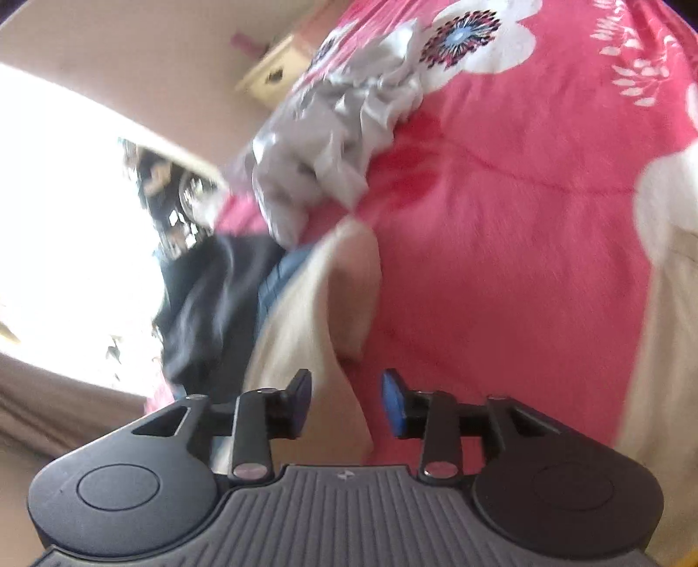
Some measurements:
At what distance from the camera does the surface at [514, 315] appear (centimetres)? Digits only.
14.6
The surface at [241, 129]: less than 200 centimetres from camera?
Yep
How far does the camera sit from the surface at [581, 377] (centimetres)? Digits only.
11.1
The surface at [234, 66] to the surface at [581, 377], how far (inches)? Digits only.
63.0
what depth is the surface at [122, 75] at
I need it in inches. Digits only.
36.0
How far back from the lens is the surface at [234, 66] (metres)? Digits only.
1.138
